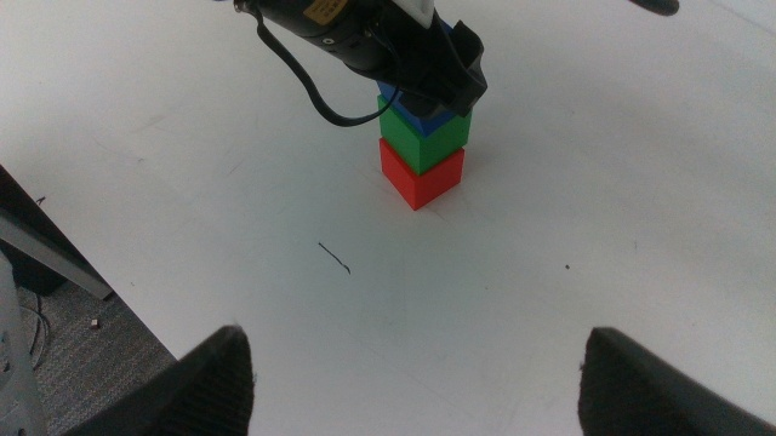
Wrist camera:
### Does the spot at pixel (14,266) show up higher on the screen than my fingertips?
Yes.

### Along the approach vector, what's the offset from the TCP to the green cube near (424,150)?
11.2 in.

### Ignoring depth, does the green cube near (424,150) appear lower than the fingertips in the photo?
No.

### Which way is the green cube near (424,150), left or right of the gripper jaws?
Right.

